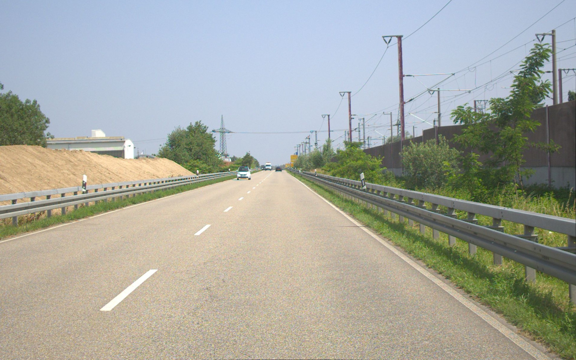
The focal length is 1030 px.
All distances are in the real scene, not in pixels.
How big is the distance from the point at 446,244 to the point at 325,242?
2604mm

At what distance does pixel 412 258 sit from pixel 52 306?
24.2ft

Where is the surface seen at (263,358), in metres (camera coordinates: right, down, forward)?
(-0.18, 1.44, 8.20)

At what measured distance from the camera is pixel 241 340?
353 inches

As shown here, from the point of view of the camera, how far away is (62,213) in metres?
31.1

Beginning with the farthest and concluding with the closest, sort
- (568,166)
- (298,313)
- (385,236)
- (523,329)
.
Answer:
(568,166) → (385,236) → (298,313) → (523,329)

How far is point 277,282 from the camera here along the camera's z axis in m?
13.4

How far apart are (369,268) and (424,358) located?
7207 mm

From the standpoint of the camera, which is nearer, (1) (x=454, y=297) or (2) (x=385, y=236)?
(1) (x=454, y=297)

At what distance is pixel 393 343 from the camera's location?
8.91 metres

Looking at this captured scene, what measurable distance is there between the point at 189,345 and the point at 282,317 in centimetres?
191

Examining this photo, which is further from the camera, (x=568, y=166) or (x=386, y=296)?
(x=568, y=166)

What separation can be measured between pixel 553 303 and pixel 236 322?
130 inches

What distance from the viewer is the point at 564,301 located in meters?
11.5

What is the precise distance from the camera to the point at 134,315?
412 inches

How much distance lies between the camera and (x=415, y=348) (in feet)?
28.3

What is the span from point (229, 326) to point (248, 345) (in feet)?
3.23

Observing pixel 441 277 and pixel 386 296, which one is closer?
pixel 386 296

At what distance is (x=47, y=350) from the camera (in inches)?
333

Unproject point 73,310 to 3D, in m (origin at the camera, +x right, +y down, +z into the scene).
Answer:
(-2.24, 1.41, 10.85)

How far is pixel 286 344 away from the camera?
8.75 meters

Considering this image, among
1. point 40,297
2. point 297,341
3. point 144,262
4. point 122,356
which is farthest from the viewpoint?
point 144,262

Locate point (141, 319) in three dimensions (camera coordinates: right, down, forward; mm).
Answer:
(-1425, 1401, 10114)
